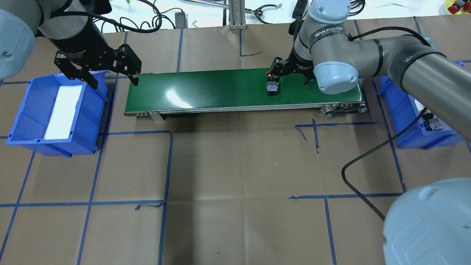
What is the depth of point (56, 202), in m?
0.816
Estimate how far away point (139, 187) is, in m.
0.821
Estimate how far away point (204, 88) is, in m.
0.878
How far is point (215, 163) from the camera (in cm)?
83.7
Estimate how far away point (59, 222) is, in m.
0.789
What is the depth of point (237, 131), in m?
0.880
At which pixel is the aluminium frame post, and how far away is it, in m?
(236, 8), 0.975 m
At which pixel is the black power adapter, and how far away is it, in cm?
(181, 19), 121.2 cm
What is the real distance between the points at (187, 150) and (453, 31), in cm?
112.5
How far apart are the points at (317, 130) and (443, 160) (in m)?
0.391
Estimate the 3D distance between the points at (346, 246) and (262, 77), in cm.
57.4
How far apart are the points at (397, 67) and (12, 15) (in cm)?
55.6
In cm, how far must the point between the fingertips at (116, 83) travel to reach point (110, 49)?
10.5
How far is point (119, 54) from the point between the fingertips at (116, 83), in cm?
10.7
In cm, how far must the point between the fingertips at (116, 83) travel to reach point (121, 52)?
11.8
